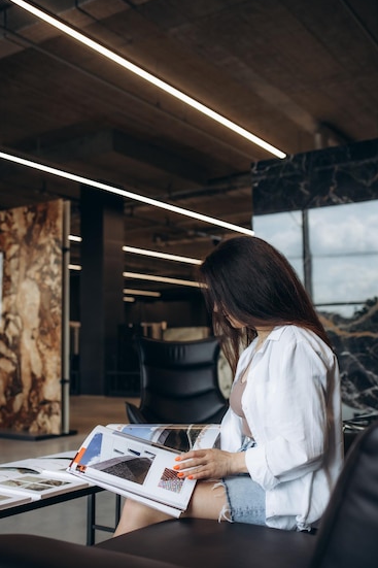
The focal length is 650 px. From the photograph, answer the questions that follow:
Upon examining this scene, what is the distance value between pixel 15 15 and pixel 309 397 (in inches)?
203

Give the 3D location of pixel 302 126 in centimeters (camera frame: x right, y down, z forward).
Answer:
(149, -207, 858)

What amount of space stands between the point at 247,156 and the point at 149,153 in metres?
1.48

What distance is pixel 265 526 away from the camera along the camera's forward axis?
1.60 metres

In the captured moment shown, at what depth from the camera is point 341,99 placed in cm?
804

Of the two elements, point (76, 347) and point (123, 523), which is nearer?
point (123, 523)

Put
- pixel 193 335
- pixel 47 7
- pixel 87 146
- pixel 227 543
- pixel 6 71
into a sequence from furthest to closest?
pixel 193 335 > pixel 87 146 > pixel 6 71 > pixel 47 7 > pixel 227 543

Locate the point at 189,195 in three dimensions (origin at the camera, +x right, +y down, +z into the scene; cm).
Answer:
(0, -155, 1139)

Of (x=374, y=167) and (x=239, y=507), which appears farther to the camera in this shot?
(x=374, y=167)

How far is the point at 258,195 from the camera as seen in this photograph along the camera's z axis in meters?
6.58

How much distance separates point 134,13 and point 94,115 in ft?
8.55

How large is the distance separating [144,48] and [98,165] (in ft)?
10.6

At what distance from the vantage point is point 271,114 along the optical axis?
867 centimetres

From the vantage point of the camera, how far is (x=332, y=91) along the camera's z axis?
780 centimetres

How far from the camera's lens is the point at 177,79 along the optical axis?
770cm

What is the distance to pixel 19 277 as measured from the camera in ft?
24.3

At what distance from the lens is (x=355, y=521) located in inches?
31.8

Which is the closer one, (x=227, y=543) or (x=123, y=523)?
(x=227, y=543)

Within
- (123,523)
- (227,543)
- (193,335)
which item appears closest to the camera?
(227,543)

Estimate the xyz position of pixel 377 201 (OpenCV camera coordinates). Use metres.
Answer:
(1.70, -0.75, 5.92)

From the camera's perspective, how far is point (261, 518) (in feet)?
5.33

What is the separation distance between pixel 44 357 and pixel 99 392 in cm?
522

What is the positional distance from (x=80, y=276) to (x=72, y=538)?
9.52 metres
